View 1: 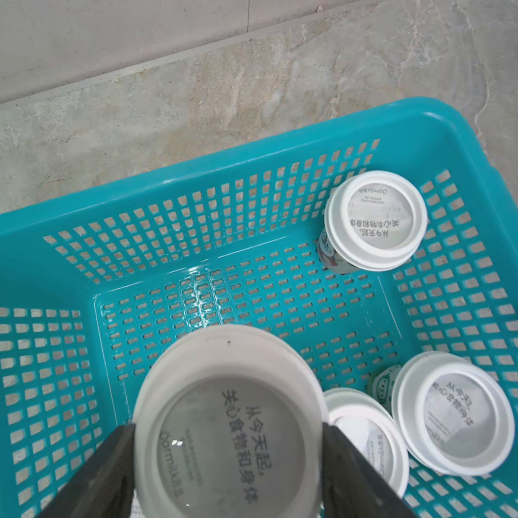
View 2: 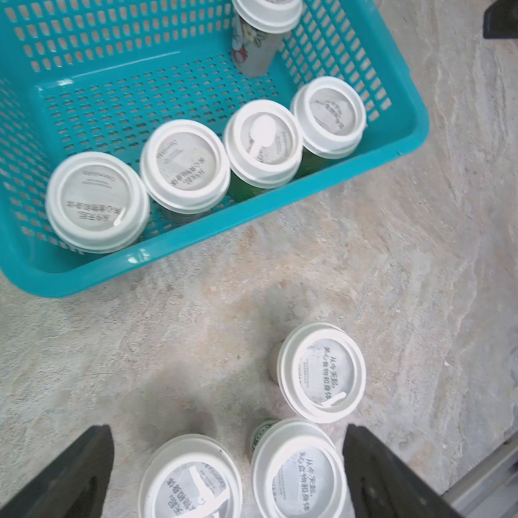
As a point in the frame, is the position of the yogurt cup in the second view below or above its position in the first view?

below

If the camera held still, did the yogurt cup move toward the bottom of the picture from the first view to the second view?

yes

